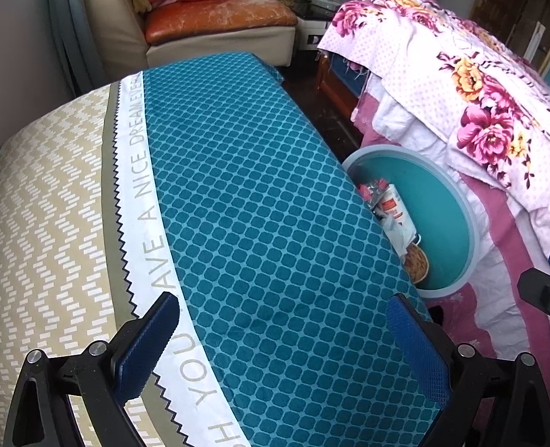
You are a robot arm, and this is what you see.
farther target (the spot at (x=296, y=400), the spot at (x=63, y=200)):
The spot at (x=63, y=200).
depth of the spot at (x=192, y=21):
74.0 cm.
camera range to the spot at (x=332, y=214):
22.6 cm.
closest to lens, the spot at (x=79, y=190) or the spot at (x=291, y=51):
The spot at (x=79, y=190).
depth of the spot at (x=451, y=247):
34.2 cm.
